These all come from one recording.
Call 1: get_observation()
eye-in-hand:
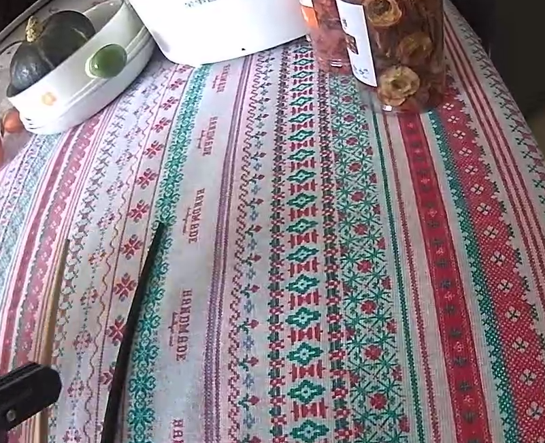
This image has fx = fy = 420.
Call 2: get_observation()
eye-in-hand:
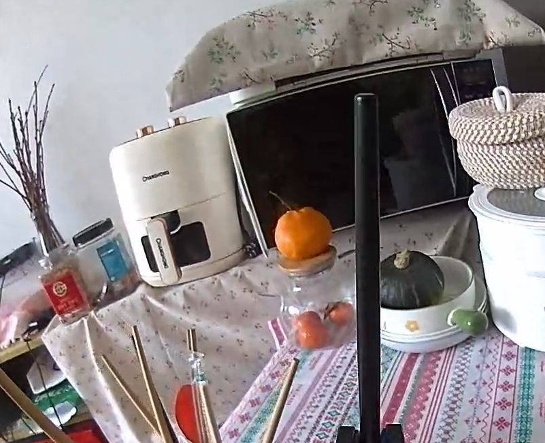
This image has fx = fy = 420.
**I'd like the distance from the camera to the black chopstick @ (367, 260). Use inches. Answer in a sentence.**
It's roughly 3.8 inches from the lens.

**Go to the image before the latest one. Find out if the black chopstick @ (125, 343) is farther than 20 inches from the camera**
No

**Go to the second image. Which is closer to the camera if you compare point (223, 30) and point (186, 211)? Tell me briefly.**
Point (223, 30), I think.

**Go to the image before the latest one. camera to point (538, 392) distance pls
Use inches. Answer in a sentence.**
It's roughly 5.1 inches from the lens.

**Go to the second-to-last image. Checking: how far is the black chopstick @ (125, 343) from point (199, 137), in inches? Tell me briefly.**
Just about 6.0 inches.

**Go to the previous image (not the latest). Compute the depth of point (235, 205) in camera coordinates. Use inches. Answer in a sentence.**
The camera is 9.8 inches from point (235, 205).

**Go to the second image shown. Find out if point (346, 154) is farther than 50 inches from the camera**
No

